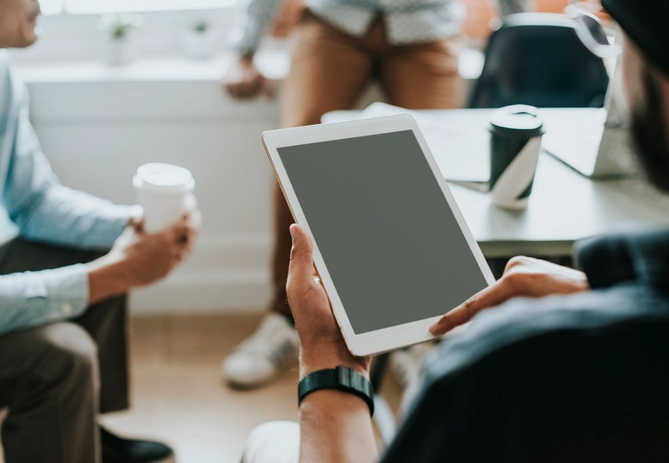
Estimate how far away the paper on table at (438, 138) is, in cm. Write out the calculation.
Endpoints: (359, 114), (486, 123)
True size ≈ 22.6 cm
Apparent size = √((486 − 359)² + (123 − 114)²) = 127 px
Focal length ≈ 670 px
Depth = focal length × true size / apparent size = 670 × 22.6 / 127 = 119.2 cm
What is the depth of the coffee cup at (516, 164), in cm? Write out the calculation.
Endpoints: (516, 104), (516, 210)
True size ≈ 15.5 cm
Apparent size = 210 − 104 = 106 px
Depth = focal length × true size / apparent size = 670 × 15.5 / 106 = 98.0 cm
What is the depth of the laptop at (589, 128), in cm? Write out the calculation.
Endpoints: (611, 65), (611, 178)
True size ≈ 19.0 cm
Apparent size = 178 − 65 = 113 px
Depth = focal length × true size / apparent size = 670 × 19.0 / 113 = 112.7 cm
